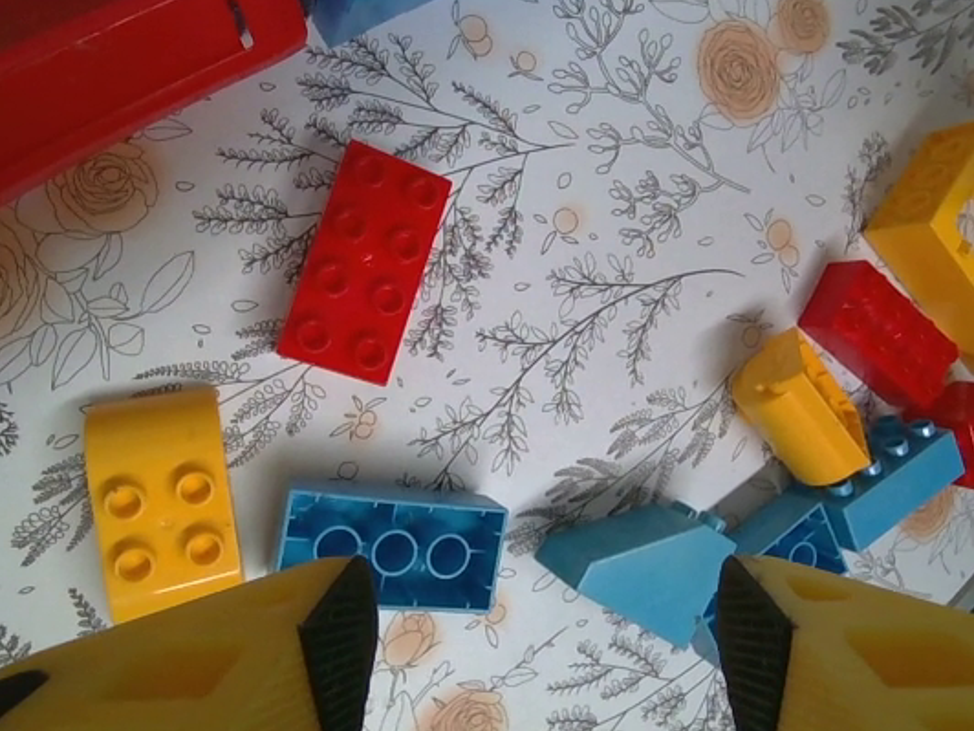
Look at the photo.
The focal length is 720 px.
Starting your eye at the red brick at (367,259) in the image and moving it to the yellow brick at (158,502), does your gaze move right or left?
left

If the image were rotated 180 degrees in its own plane, which side of the red brick at (367,259) would the yellow brick at (158,502) be on, left or right?
right

Would it be wrong to say the gripper is to the right of the blue brick at (394,548) in the wrist camera image?
no

